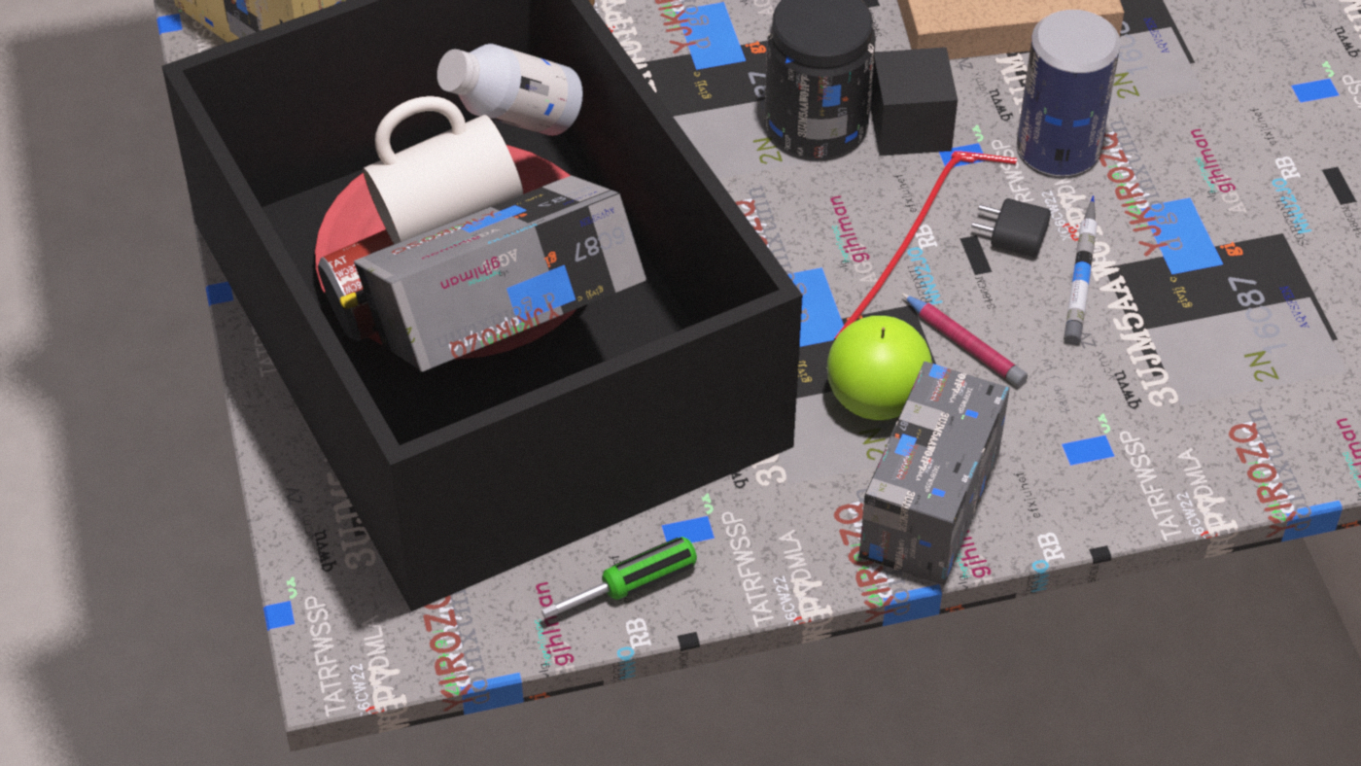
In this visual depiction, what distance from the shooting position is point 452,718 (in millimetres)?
2652

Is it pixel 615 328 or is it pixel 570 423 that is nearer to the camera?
pixel 570 423

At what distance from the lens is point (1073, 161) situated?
204.7cm

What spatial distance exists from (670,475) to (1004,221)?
1.150ft

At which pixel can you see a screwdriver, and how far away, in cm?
(636, 574), 180.8 cm

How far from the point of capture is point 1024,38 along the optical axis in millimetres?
2135

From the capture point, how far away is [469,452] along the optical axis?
1.71 m

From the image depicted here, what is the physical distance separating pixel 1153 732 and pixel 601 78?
3.431ft

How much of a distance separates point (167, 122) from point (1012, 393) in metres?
1.52

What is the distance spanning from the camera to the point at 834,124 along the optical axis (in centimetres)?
204.1

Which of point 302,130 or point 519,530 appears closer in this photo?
point 519,530

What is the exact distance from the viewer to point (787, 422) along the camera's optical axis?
1874 mm

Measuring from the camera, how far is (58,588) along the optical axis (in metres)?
2.75

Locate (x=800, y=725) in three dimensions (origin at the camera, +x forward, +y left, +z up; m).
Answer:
(2.648, -0.120, -0.342)

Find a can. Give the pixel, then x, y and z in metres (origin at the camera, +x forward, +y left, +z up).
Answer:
(1067,91), at (1.986, -0.290, 0.218)

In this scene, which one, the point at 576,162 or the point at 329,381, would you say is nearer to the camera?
the point at 329,381

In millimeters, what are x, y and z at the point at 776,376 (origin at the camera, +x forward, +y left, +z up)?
(1824, -66, 4)

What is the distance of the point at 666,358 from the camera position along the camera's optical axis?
1.74 metres

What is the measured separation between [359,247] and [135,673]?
0.93 metres
